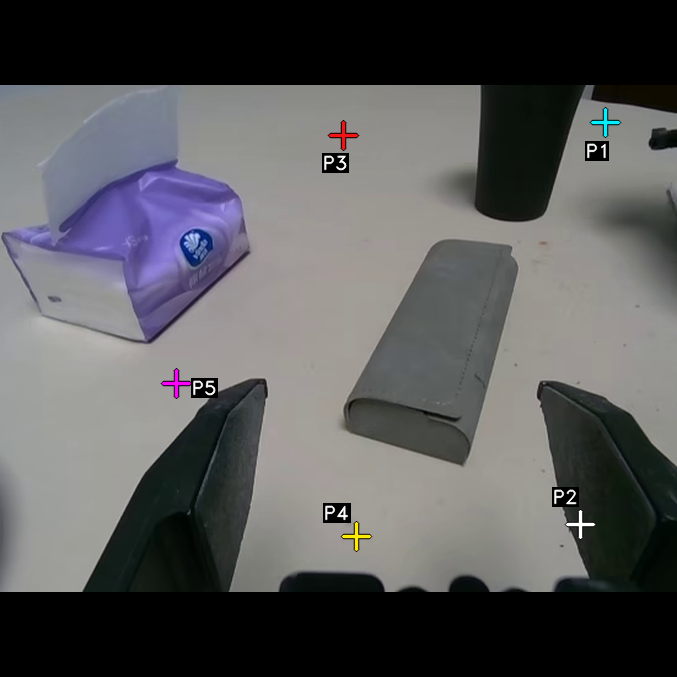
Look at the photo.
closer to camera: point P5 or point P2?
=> point P2
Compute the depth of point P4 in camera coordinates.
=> ~18.9 centimeters
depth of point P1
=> ~56.0 centimeters
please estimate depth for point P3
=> ~57.3 centimeters
